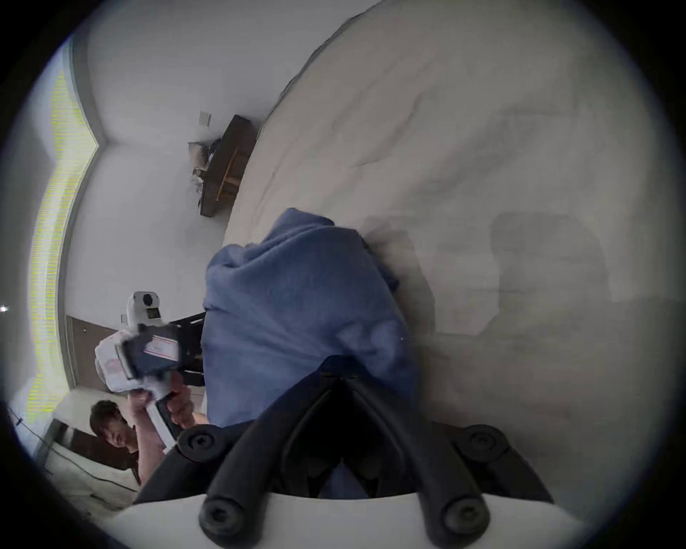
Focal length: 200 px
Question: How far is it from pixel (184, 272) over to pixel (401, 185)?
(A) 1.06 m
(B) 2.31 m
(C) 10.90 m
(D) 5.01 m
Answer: B

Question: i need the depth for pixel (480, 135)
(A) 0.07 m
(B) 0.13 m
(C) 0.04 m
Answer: A

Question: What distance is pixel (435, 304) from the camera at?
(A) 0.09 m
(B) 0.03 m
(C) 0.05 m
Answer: A

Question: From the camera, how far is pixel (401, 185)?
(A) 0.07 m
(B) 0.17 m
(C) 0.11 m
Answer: C

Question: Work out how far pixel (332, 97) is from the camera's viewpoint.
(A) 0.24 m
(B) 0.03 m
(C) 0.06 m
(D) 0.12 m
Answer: A

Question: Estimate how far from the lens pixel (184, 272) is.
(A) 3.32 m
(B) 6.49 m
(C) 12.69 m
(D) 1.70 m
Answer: D

